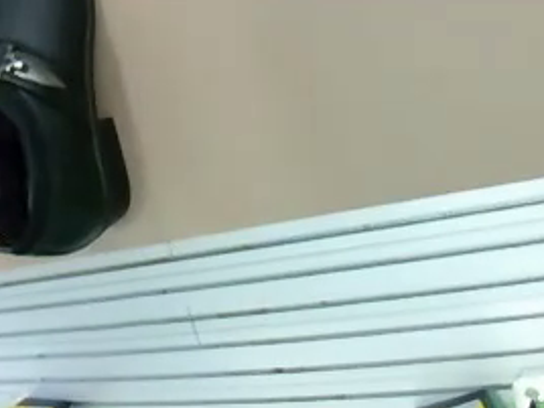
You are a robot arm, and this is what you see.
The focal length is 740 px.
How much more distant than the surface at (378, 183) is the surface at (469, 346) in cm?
15.3
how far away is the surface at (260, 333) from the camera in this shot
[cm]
66.2
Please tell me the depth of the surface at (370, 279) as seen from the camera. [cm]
59.6
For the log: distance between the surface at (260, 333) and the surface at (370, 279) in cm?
12.6
